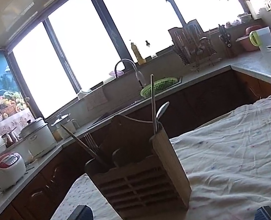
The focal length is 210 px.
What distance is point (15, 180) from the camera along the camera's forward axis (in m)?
1.13

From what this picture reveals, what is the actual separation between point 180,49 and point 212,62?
272mm

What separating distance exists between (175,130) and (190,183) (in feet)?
3.24

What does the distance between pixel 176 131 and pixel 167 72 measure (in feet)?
1.96

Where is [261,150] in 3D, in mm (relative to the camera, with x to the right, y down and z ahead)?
(232, 69, 327)

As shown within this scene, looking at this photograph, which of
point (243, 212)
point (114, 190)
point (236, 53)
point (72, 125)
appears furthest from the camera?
point (72, 125)

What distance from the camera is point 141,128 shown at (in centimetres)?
34.5

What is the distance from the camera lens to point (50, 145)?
161.4cm

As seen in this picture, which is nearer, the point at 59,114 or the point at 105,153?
the point at 105,153

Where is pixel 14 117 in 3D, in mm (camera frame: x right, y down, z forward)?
(-1329, 17, 2000)

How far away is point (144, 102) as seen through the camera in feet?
4.35

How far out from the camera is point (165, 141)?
31.9cm

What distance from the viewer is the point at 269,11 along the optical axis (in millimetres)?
1215

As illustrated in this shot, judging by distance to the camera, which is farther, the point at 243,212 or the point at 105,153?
the point at 105,153

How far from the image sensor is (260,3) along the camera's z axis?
1300mm

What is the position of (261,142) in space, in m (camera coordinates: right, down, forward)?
(0.247, 0.056, 0.351)

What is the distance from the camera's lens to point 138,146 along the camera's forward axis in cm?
35.2

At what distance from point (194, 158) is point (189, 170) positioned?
0.04 meters

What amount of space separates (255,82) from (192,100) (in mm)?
493

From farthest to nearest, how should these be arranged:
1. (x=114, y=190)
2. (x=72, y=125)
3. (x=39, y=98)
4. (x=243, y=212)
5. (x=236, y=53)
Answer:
(x=39, y=98), (x=72, y=125), (x=236, y=53), (x=114, y=190), (x=243, y=212)

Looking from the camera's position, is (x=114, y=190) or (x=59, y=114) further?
(x=59, y=114)

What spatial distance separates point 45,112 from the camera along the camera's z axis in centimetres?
232.3

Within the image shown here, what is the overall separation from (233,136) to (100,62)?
1.80 metres
